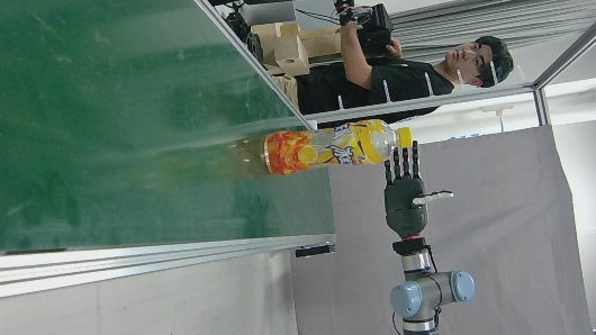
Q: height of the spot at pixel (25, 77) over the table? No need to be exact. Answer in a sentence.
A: It's 0 inches up.
